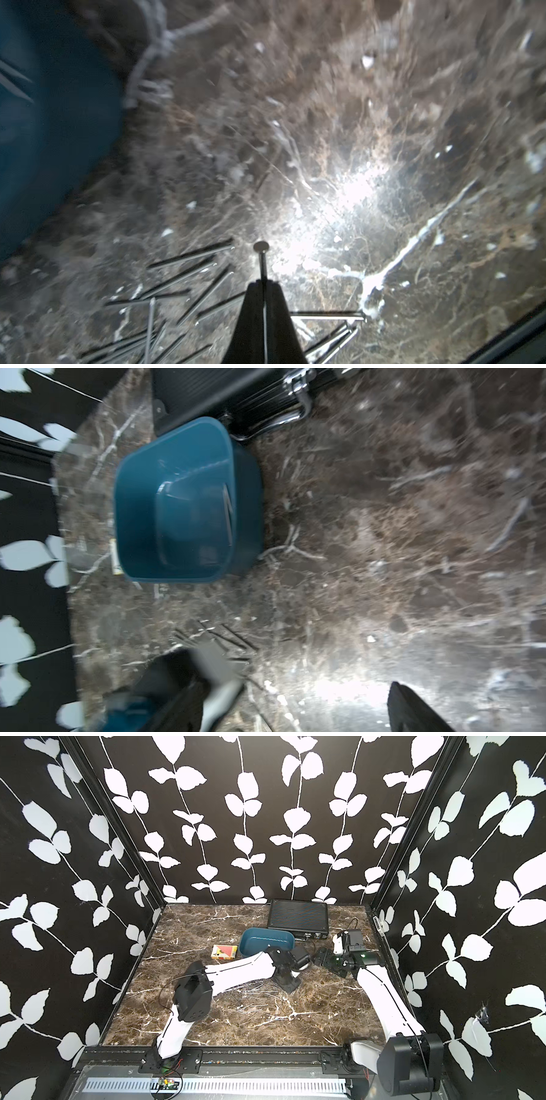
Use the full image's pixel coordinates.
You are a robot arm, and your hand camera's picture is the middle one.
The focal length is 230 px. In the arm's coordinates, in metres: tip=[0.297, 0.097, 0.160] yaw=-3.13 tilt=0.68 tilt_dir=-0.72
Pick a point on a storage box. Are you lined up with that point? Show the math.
Storage box: pixel (137, 505)
Spot straight below the gripper: (372, 616)
Gap right in the image ≈ -0.350 m
Gap up in the image ≈ 0.130 m
Image right, in the arm's axes = (cos(yaw), sin(yaw)) = (cos(-3.13), sin(-3.13)) = (-1.000, -0.012)
Image up, in the arm's axes = (-sin(yaw), cos(yaw)) = (0.012, -1.000)
Move = gap right × image right + gap up × image up = -0.350 × (-1.000, -0.012) + 0.130 × (0.012, -1.000) = (0.352, -0.126) m
Target = tip + move = (0.297, 0.097) + (0.352, -0.126) = (0.649, -0.029) m
Length of the move = √(0.352² + (-0.126)²) = 0.374 m
Lined up (within 0.02 m)? 0.374 ≥ 0.02, so no
